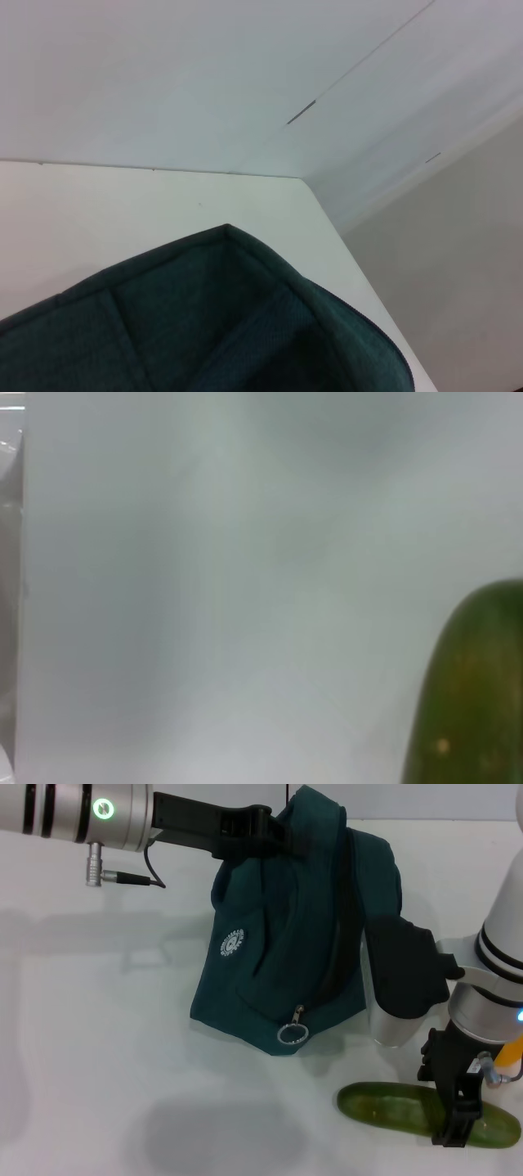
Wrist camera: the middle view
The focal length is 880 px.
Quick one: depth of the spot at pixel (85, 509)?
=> 0.234m
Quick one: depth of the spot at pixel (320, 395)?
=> 0.225m
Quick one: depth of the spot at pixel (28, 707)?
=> 0.235m
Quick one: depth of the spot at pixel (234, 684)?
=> 0.227m
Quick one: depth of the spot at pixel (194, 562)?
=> 0.229m
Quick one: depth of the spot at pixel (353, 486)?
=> 0.223m
